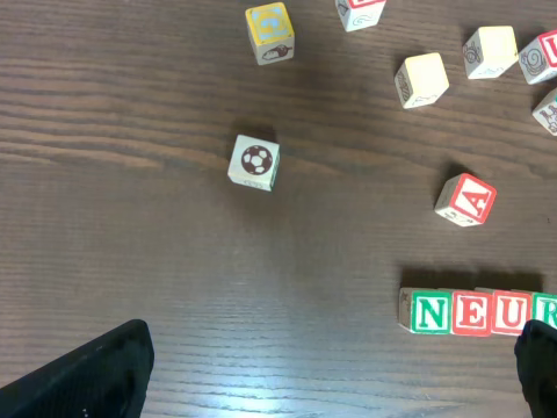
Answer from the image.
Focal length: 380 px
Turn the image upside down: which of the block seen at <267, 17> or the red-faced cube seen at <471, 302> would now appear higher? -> the red-faced cube
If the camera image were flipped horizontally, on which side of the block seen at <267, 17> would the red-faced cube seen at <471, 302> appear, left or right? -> left
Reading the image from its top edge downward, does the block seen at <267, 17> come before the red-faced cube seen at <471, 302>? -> yes
